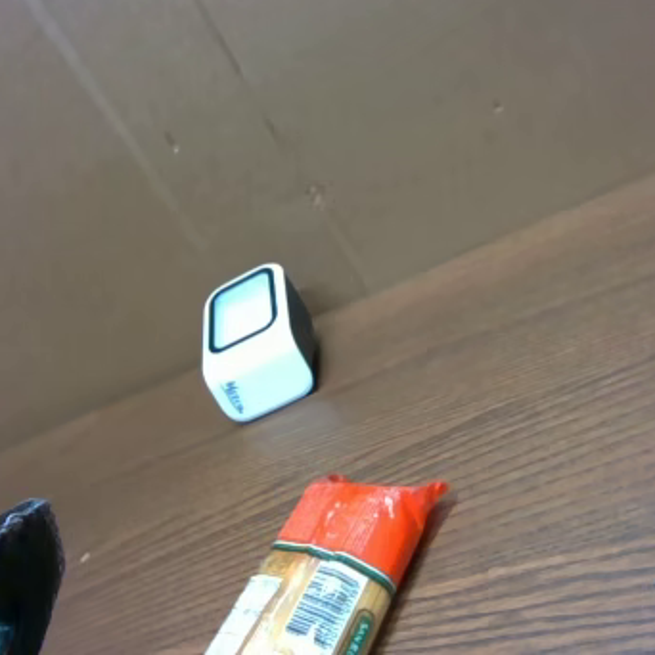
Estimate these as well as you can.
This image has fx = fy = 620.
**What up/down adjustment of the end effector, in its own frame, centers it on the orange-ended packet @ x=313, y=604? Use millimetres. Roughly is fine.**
179 mm down.

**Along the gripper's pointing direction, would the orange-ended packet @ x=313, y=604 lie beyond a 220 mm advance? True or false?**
False.

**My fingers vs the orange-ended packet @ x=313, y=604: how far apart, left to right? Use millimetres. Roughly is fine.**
23 mm to the left.

